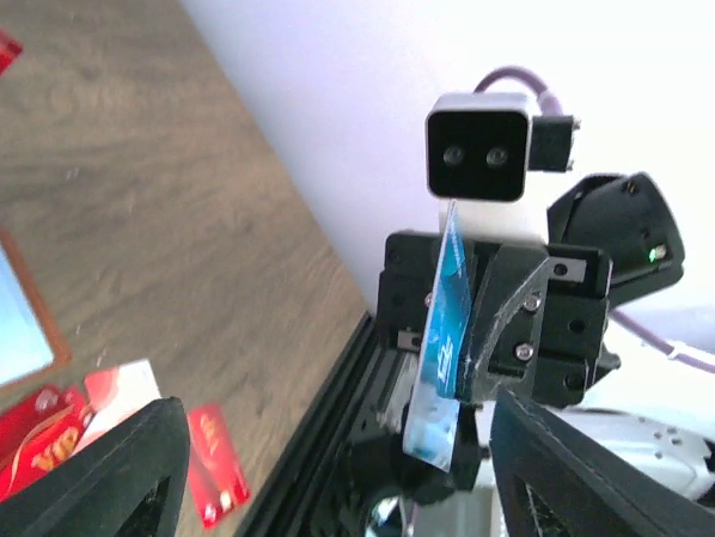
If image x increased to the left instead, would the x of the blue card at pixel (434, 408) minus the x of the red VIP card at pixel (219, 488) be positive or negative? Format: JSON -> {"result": "negative"}
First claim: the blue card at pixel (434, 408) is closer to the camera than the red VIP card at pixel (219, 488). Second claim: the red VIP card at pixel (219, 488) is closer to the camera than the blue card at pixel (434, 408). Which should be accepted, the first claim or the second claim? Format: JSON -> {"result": "the first claim"}
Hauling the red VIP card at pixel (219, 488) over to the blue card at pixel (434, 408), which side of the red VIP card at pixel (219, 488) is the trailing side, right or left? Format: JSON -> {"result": "left"}
